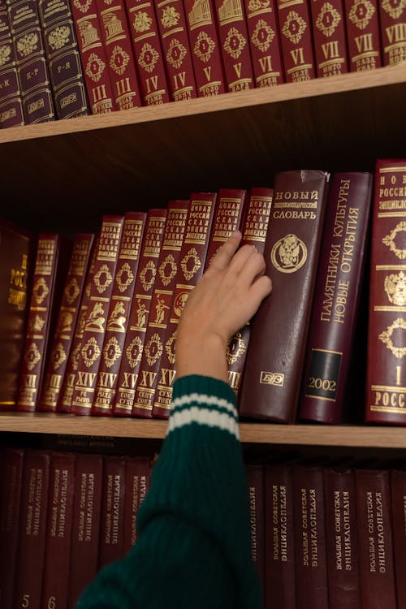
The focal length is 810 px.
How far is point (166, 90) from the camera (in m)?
0.930
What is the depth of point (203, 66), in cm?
90.7
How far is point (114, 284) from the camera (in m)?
0.983
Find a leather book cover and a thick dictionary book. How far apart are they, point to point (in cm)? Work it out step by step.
Leather book cover: pixel (286, 296), depth ≈ 85.8 cm
Thick dictionary book: pixel (335, 298), depth ≈ 85.2 cm
Difference in the image plane ≈ 5.1 cm
Depth difference = 85.8 - 85.2 = 0.6 cm
Total distance = sqrt(difference in the image plane^2 + depth difference^2) = sqrt(5.1^2 + 0.6^2) = 5.1 cm
